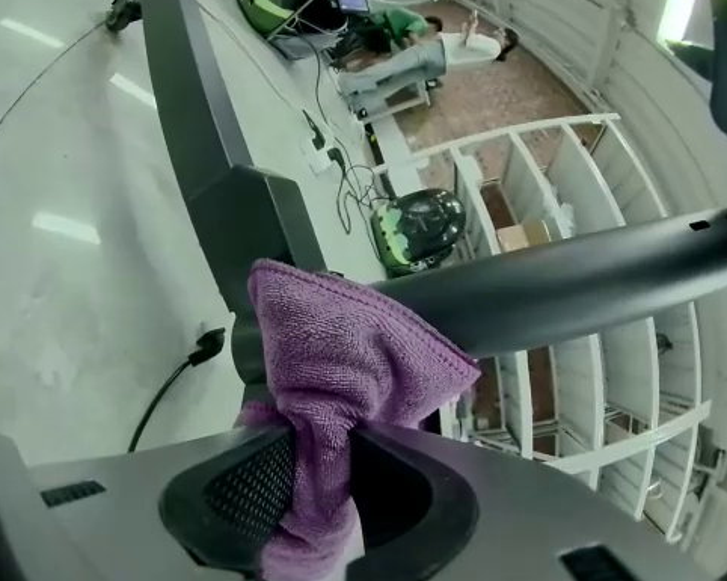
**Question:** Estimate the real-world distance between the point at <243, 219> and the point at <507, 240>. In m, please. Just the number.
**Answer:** 1.380

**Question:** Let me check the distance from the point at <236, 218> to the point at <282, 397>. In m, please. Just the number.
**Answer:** 0.099

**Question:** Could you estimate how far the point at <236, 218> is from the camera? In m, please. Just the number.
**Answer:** 0.114

